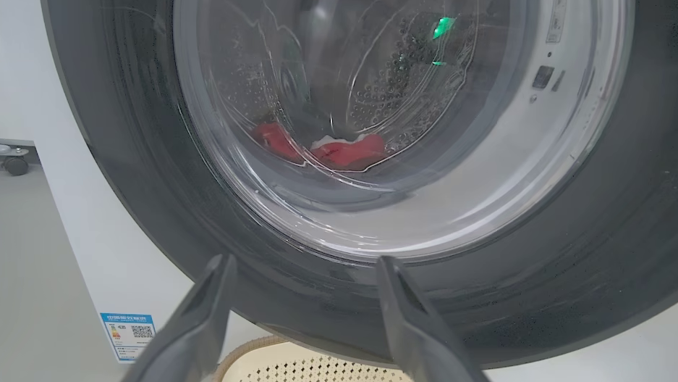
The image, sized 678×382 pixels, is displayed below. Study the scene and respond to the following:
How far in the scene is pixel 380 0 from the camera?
1.133ft

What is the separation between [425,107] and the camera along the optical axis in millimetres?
406

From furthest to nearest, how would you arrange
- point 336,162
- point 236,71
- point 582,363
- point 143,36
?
point 582,363 > point 336,162 > point 236,71 > point 143,36

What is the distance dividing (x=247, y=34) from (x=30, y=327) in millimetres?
594

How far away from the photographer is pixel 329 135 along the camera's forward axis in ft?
1.39

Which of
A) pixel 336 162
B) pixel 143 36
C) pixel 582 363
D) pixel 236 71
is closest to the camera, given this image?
pixel 143 36

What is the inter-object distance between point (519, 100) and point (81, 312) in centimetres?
72.1

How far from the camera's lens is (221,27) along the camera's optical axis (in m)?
0.32

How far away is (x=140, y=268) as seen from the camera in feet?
1.25

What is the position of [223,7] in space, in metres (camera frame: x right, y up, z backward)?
(-0.098, 0.156, -0.311)

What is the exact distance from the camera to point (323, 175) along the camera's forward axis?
0.41 meters

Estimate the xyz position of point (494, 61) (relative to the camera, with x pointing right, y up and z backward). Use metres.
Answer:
(0.145, 0.119, -0.352)

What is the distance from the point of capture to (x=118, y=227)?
35.3cm

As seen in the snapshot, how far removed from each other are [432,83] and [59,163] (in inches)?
14.90

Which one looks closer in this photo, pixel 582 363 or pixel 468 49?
pixel 468 49

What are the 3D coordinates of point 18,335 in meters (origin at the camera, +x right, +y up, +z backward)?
(-0.521, -0.232, -0.498)

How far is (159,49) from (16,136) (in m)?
0.96

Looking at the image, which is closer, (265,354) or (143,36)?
(143,36)

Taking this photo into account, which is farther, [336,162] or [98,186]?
[336,162]

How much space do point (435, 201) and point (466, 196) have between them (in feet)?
0.11

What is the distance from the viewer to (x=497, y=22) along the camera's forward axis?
33.8 centimetres

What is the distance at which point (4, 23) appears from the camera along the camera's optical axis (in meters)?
0.26

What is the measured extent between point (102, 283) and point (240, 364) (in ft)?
0.63
